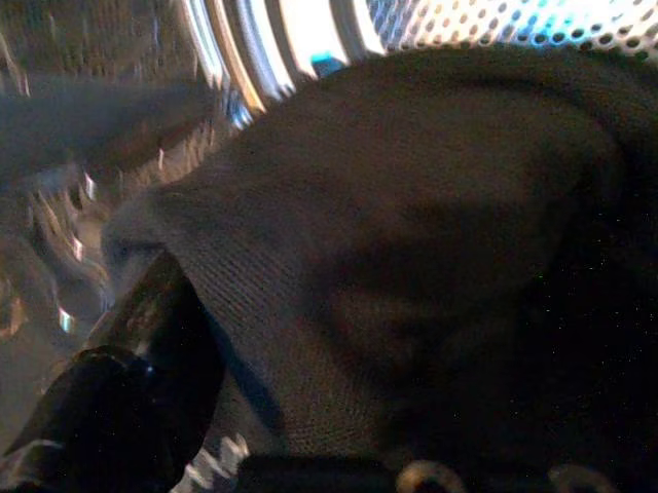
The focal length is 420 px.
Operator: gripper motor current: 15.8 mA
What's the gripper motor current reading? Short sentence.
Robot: The gripper motor current is 15.8 mA.
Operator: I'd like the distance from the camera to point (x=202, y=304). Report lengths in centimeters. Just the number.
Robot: 6.4
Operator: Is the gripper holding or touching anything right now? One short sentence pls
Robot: It looks to be touching a dark knitted cloth, though it's too dim to tell if it's gripped.
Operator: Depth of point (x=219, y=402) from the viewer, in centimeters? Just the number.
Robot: 6.7
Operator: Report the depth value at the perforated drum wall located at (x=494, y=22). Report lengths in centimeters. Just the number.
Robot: 36.4
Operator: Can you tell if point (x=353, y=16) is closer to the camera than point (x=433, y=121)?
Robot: no
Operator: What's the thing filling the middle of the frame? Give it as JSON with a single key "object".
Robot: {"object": "dark knitted fabric"}
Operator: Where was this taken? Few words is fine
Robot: at the opening of a metal drum, likely a washer or dryer
